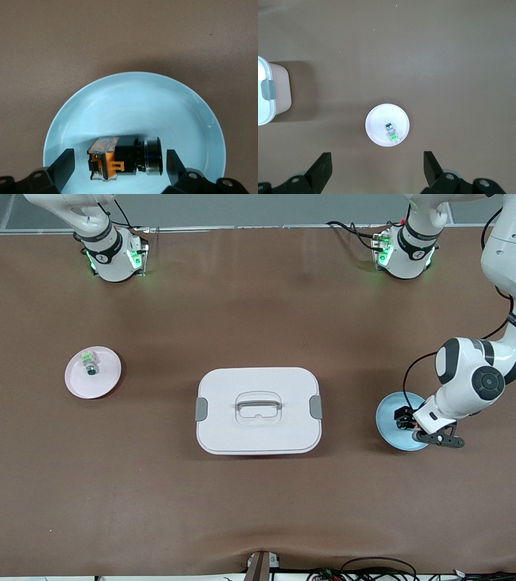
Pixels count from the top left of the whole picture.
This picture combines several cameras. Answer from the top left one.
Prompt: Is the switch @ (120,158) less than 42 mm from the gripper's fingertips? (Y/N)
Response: Y

